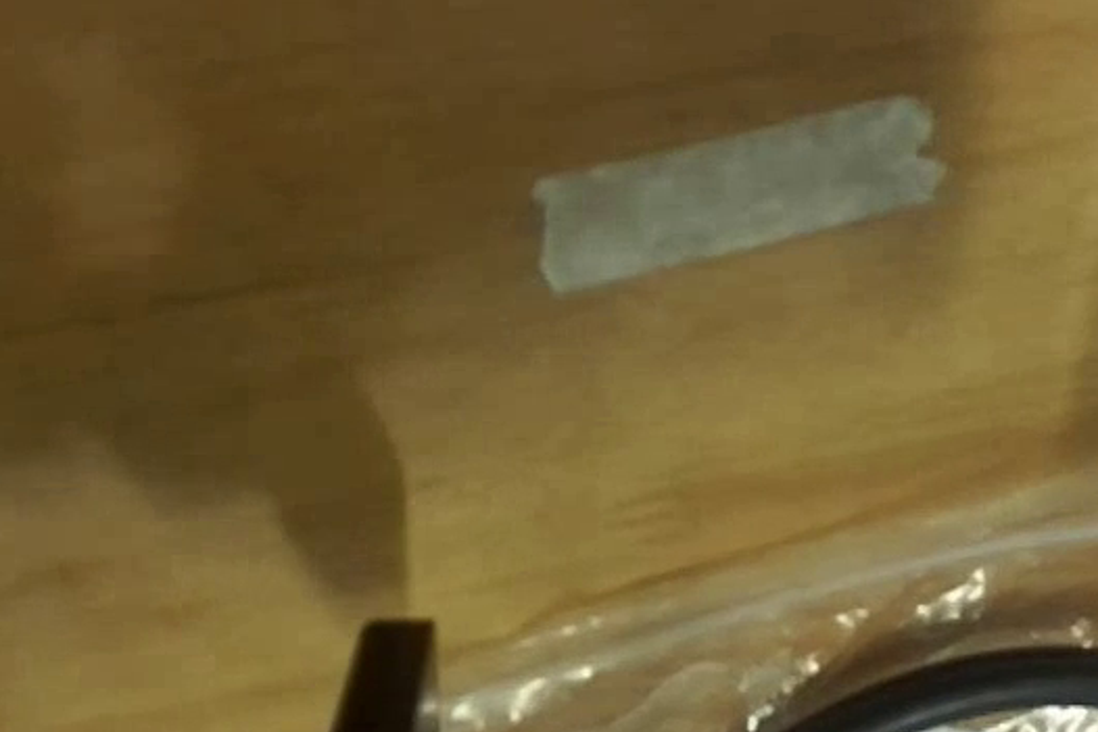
Query: How long is the pale tape strip please? Answer in a sentence.
Result: The estimate for the length of the pale tape strip is 3.9 cm.
Query: At what distance from the camera does the pale tape strip appear? Answer in a sentence.
Result: Relative to the camera, the pale tape strip sits at a depth of 14.8 cm.
